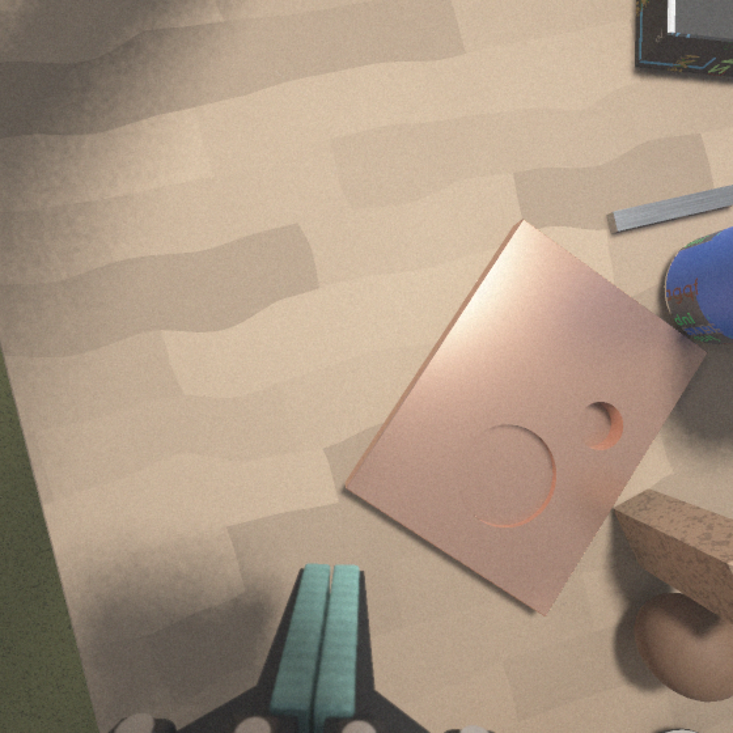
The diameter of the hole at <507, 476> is 4.6 centimeters.
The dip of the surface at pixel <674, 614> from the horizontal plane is 76 degrees.
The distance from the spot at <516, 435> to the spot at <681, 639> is 10.4 centimeters.
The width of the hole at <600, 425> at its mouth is 2.2 centimeters.
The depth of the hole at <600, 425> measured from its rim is 0.9 centimeters.
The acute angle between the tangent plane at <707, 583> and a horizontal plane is 90 degrees.
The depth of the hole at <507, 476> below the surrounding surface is 0.3 centimeters.
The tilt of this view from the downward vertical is 5 degrees.
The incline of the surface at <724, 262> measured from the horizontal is 90 degrees.
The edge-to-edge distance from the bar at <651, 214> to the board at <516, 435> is 2.5 centimeters.
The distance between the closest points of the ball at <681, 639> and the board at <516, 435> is 3.6 centimeters.
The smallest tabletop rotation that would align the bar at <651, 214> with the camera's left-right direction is 14 degrees.
